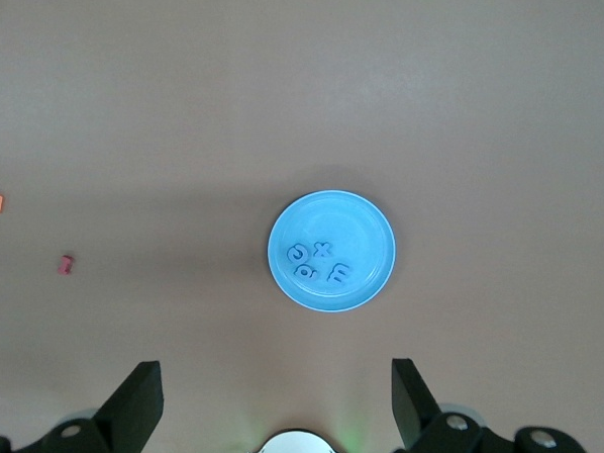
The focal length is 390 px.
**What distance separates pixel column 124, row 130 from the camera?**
59.5 centimetres

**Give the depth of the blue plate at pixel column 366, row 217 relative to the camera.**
60.7 centimetres

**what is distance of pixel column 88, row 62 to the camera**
57.2 centimetres

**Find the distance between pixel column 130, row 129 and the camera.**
59.4 centimetres

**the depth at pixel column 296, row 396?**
69.8 centimetres

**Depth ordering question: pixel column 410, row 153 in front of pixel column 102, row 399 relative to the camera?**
yep

